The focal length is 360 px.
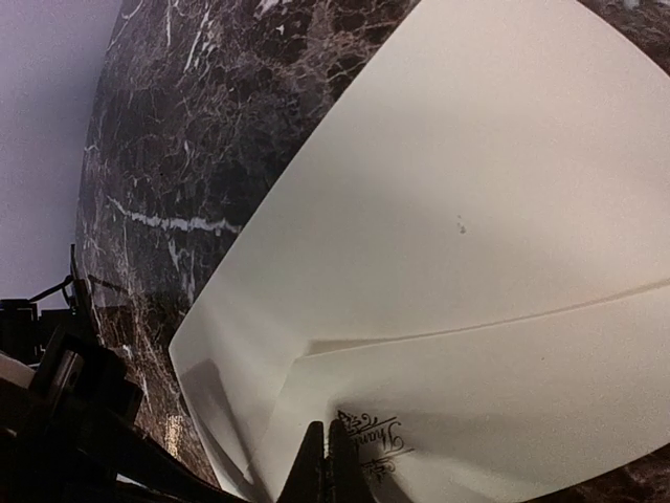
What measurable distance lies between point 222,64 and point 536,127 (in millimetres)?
140

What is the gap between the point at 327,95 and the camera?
0.101 m

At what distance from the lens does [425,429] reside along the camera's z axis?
7.0 centimetres

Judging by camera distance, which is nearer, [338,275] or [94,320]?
[338,275]

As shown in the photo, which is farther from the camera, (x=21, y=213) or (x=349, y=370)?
(x=21, y=213)

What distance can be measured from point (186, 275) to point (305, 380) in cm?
9.3

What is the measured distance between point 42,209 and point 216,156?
558 millimetres

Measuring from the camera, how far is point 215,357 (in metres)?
0.144

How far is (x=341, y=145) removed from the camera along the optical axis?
0.314 feet

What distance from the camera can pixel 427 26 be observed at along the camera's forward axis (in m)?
0.076

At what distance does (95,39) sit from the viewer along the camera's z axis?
0.424 m

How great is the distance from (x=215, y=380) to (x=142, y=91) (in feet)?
0.747

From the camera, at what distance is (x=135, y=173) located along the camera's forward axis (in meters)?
0.236

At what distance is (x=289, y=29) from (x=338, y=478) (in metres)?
0.138

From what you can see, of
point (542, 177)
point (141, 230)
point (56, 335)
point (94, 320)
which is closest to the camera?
point (542, 177)

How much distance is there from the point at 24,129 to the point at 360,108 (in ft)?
1.994

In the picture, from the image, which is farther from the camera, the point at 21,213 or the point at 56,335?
the point at 21,213

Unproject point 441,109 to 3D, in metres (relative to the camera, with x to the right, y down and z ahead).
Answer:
(0.027, -0.033, 0.075)

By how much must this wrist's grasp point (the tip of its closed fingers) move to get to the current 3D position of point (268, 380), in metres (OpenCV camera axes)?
(-0.020, -0.008, 0.023)

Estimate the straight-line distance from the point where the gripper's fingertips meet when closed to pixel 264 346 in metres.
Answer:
0.037

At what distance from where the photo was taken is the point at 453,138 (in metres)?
0.073

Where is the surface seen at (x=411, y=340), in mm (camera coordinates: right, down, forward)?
(19, 19, 74)

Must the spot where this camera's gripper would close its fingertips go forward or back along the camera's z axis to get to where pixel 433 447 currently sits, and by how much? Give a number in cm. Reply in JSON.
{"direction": "back", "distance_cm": 2.5}

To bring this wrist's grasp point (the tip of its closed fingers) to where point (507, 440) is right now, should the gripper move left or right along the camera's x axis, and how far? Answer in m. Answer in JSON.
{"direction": "right", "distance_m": 0.035}

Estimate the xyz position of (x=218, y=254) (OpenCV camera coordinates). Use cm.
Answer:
(-4.4, 0.1, 14.4)

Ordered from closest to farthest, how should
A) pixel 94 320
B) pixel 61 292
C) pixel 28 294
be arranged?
pixel 94 320 → pixel 61 292 → pixel 28 294

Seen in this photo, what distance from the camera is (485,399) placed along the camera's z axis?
0.198 ft
